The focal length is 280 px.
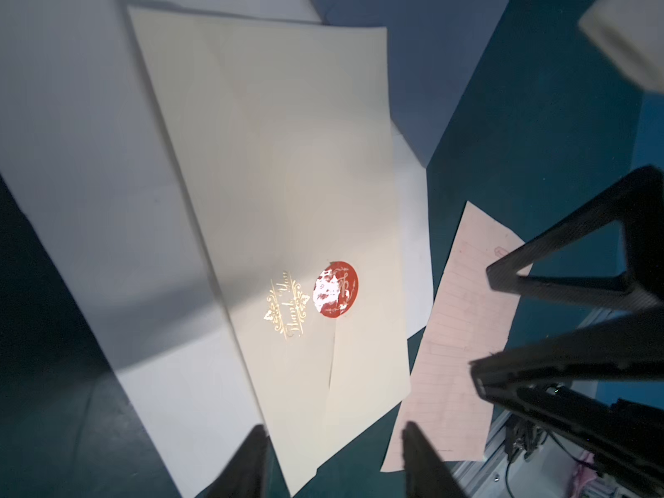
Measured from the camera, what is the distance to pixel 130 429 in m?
0.11

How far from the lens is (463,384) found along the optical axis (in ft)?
0.85

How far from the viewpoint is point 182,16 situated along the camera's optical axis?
10.1 centimetres

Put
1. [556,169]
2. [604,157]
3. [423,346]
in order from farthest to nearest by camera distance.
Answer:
[604,157] → [556,169] → [423,346]

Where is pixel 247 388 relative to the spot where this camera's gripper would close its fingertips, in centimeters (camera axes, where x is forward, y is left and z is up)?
(4.3, 4.3, -0.8)

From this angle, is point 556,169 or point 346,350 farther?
point 556,169

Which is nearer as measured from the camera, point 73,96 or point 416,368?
point 73,96

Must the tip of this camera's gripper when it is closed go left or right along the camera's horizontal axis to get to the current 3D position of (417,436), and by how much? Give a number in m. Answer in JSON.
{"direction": "right", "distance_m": 0.025}

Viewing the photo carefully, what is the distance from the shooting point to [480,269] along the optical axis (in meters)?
0.24

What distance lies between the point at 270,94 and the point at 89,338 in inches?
4.35

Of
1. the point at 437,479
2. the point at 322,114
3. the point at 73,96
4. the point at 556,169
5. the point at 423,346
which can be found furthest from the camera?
the point at 556,169

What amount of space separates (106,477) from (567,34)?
0.42m

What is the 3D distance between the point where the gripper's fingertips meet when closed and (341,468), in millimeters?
128

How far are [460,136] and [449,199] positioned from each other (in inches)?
1.55

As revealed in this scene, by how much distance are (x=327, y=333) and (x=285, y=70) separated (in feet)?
0.40

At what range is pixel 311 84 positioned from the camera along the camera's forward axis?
12.9 cm

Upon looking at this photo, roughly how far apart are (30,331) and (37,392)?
0.84 inches

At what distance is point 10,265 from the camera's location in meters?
0.09

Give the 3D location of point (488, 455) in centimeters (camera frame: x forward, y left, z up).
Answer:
(32.7, -19.5, -24.1)

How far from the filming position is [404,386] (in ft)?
0.68

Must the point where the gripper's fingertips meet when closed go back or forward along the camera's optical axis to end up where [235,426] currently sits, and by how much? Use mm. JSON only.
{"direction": "forward", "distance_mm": 43}

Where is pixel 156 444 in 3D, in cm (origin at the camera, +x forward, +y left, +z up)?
(11.6, 7.6, -8.0)

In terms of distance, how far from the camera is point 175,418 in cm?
11.8

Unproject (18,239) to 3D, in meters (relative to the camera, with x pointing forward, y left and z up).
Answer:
(0.086, 0.095, 0.003)

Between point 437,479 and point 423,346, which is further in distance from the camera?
point 423,346

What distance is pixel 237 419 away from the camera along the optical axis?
0.14 m

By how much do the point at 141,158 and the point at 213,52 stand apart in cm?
4.5
